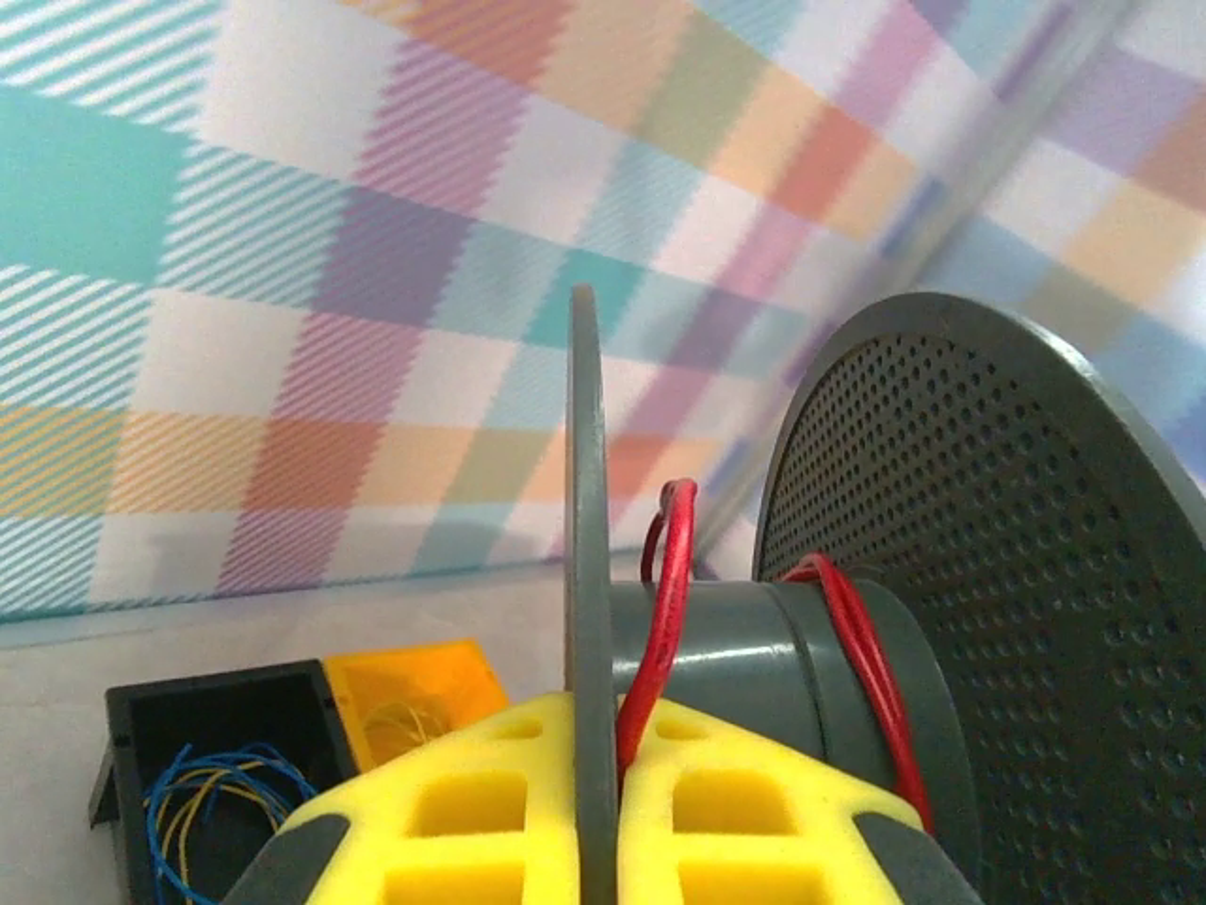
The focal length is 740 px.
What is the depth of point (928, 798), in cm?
11.5
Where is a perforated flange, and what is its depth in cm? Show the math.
Location: (961, 460)
Edge pixels: (979, 306), (979, 813)
Size in the image = 813 - 306 = 507 px
True size ≈ 8.0 cm
Depth = focal length × true size / size in the image = 740 × 8.0 / 507 = 11.7 cm
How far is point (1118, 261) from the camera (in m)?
0.683
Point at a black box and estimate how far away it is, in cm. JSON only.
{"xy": [277, 706], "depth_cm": 47.1}
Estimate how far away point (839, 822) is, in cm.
6.2
